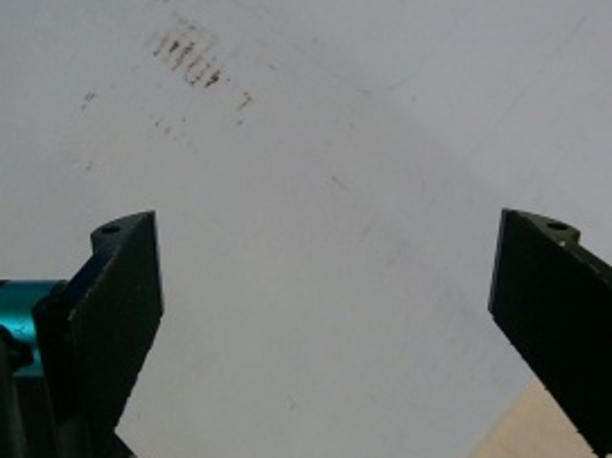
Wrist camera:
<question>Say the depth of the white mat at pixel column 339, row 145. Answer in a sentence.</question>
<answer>The camera is 36.6 cm from the white mat at pixel column 339, row 145.</answer>
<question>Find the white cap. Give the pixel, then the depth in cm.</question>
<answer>I can't answer that: there isn't a white cap in the photo.</answer>
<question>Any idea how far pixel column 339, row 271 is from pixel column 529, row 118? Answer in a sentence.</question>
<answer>It comes to 17.7 cm.</answer>
